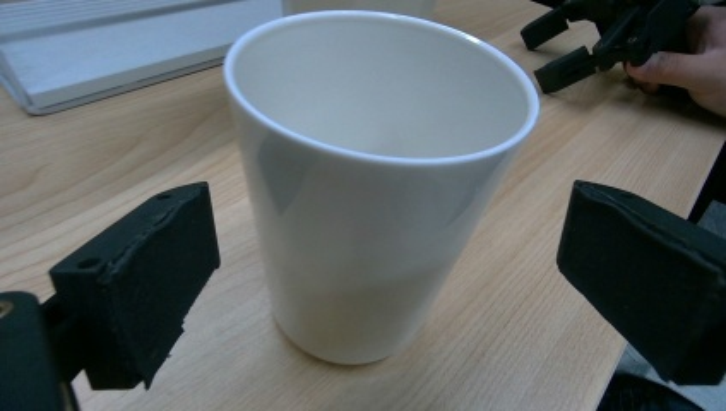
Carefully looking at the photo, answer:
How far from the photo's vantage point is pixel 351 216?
7.9cm

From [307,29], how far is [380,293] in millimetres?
77

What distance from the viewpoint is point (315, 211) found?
0.081 meters

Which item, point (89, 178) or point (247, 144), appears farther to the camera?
point (89, 178)

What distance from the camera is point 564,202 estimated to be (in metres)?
0.221

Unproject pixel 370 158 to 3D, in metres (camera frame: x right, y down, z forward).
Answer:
(0.001, -0.008, 0.067)

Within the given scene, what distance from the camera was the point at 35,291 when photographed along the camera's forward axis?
14.8cm

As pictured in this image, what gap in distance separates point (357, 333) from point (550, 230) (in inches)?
5.43

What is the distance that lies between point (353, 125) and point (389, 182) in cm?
6.5

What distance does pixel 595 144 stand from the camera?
27.1 cm

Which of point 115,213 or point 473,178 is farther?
point 115,213

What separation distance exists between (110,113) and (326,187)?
22.7cm

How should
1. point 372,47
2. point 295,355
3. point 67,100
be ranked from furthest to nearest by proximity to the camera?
1. point 67,100
2. point 295,355
3. point 372,47

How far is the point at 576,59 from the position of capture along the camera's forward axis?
29.3 centimetres

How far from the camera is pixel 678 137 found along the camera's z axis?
0.949 feet

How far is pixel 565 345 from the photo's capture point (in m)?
0.156

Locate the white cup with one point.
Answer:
(377, 172)

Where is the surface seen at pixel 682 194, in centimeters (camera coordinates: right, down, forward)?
(20.7, -0.8, 23.9)
